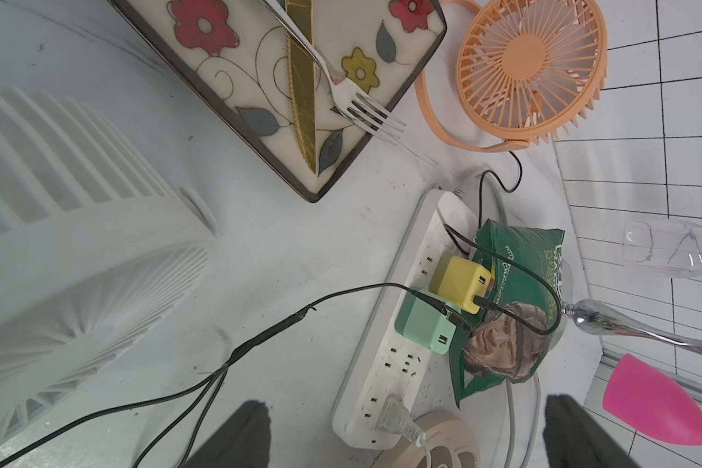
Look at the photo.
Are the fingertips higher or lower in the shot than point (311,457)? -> Higher
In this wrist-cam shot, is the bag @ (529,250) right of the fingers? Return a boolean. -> True
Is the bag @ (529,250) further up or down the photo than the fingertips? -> Up
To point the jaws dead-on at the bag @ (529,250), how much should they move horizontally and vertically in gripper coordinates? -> 15.5 centimeters to the right; 12.1 centimeters down
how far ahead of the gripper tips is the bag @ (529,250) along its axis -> 25.8 centimeters
